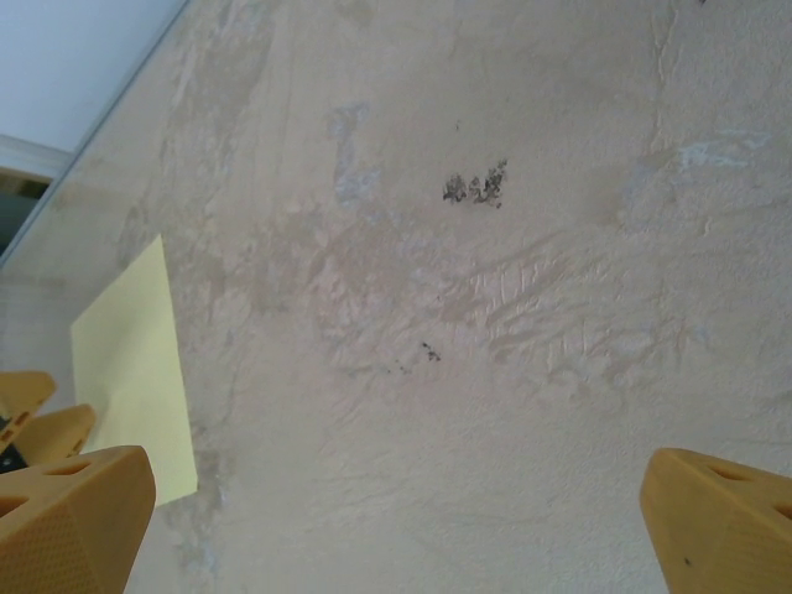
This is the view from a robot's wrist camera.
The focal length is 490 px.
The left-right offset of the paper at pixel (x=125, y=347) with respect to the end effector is 229 mm to the left.
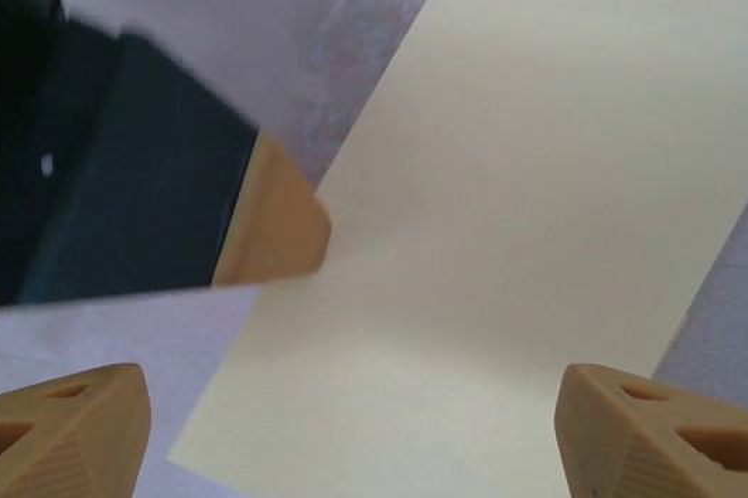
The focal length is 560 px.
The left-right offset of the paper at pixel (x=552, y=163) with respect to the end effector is 59 mm to the right.
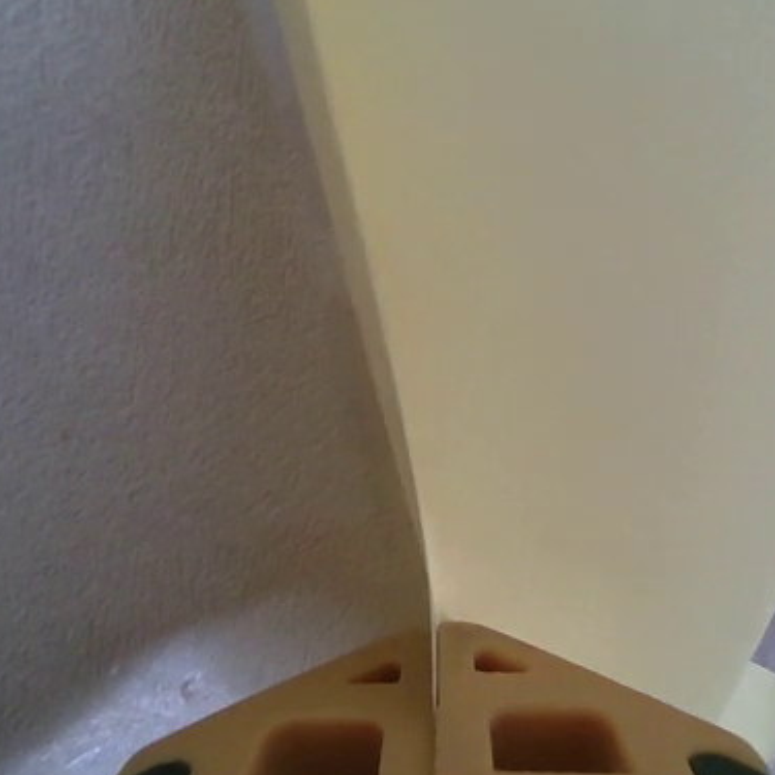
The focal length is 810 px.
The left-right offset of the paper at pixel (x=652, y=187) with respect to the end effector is 38 mm to the right.
